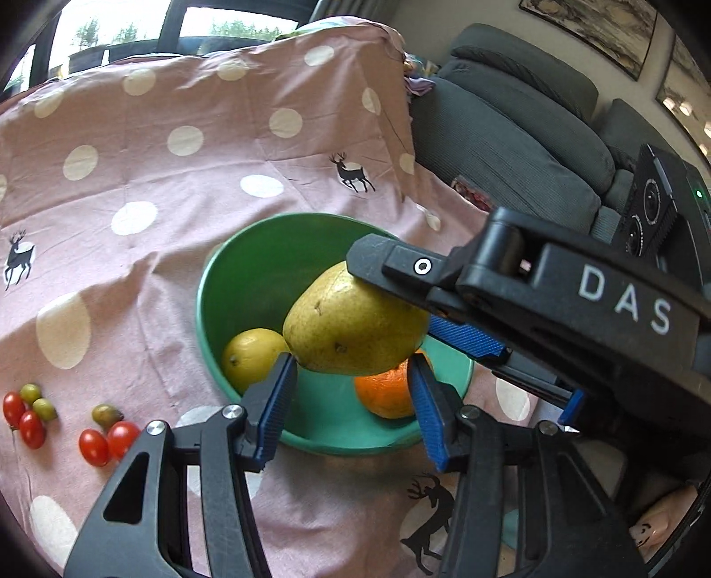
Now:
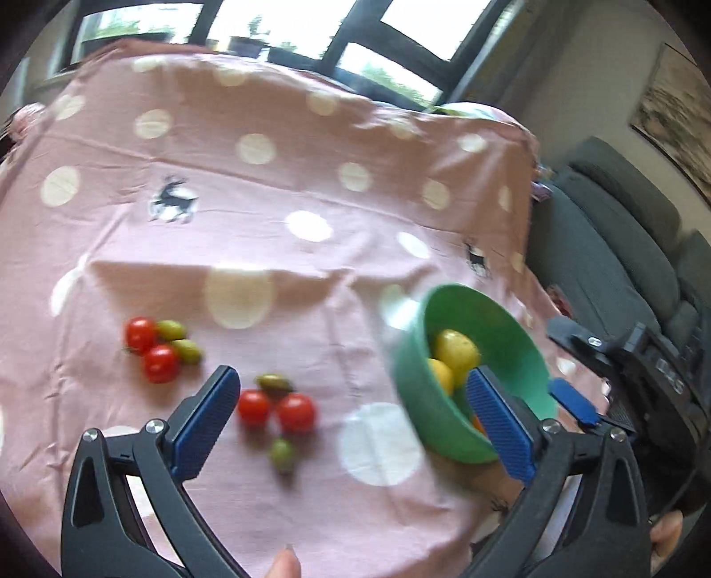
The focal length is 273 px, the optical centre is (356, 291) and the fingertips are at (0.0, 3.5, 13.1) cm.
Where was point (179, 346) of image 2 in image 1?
[36, 407]
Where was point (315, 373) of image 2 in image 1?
[139, 389]
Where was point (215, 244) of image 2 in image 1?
[47, 286]
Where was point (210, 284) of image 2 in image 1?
[41, 333]
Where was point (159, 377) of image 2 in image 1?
[35, 442]
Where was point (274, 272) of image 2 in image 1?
[82, 292]
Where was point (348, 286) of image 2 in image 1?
[153, 272]
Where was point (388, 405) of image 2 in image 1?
[203, 409]
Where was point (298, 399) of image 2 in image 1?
[122, 427]
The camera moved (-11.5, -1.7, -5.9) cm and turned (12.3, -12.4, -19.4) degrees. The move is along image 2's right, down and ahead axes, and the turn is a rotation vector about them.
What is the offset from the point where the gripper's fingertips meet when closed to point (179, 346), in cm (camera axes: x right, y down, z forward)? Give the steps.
Same point in image 1: (36, 407)
Lens distortion: too large to triangulate
Estimated depth ~ 18.0 cm
Right of the camera ~ -14.0 cm
Down from the camera ~ 4.4 cm
Offset = (right, down, depth) - fingertips = (-14.0, 4.4, 18.0) - (0.0, 3.5, 13.1) = (-14.0, 0.9, 4.9) cm
If I closed now, would that point be between the fingertips? no
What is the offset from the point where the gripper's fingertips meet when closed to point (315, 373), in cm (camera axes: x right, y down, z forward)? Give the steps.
Same point in image 1: (139, 389)
Lens distortion: too large to triangulate
Estimated depth ~ 22.5 cm
Right of the camera ~ -3.5 cm
Down from the camera ~ 7.1 cm
Offset = (right, down, depth) - fingertips = (-3.5, 7.1, 22.5) - (0.0, 3.5, 13.1) = (-3.5, 3.6, 9.4) cm
If I closed now, would that point be between the fingertips? no
